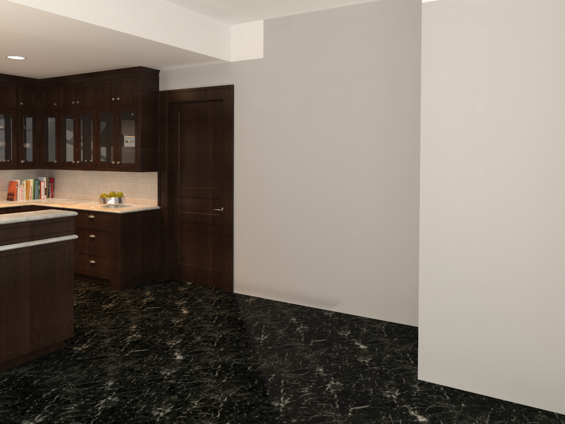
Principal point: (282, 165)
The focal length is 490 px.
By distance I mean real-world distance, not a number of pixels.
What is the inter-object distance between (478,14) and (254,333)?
10.1 ft

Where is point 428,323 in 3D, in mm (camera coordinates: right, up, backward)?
(999, -1076, -3334)

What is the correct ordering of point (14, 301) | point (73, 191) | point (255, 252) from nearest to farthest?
1. point (14, 301)
2. point (255, 252)
3. point (73, 191)

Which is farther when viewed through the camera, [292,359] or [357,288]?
[357,288]

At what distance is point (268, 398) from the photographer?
3.10 m

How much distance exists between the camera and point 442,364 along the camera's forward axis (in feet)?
10.8

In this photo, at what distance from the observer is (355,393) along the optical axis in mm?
3166

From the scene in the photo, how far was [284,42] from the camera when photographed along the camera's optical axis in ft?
16.7

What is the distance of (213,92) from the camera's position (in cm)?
557

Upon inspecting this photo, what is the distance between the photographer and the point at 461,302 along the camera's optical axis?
3.22 metres

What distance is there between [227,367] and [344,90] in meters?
2.70

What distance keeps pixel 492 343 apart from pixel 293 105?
9.46 feet

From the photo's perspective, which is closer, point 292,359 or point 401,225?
point 292,359

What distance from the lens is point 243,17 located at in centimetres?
515

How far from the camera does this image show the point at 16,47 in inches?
187

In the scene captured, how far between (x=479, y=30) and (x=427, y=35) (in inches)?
13.2

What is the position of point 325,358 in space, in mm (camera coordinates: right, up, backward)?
(330, -1468, -3715)

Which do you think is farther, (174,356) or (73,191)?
(73,191)

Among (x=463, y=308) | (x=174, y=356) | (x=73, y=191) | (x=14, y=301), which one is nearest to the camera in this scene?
(x=463, y=308)

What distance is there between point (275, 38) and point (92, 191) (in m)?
3.42

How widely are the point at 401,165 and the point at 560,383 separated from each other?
210 cm

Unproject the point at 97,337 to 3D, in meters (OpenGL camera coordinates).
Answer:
(-1.57, -1.45, -4.13)

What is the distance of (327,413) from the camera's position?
9.60 ft
